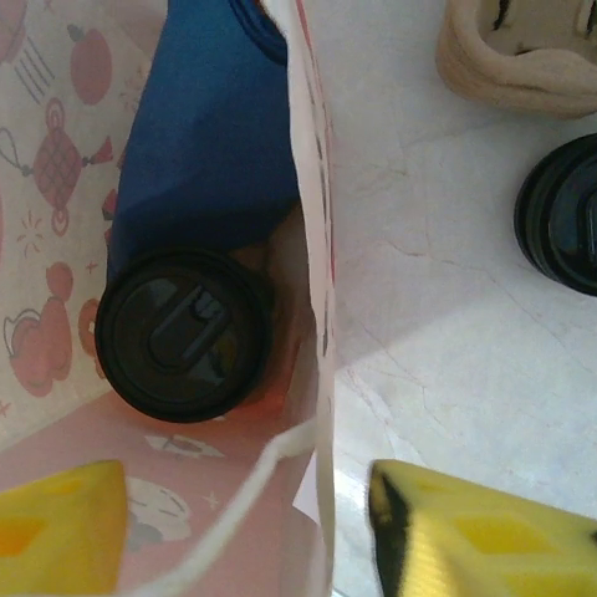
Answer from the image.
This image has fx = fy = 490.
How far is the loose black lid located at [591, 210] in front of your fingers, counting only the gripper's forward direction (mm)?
204 millimetres
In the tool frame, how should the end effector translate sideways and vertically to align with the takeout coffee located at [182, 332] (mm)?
left by 29 millimetres and down by 45 millimetres
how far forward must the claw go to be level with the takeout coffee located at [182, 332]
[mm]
136 millimetres
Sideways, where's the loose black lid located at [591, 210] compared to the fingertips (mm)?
right by 199 millimetres
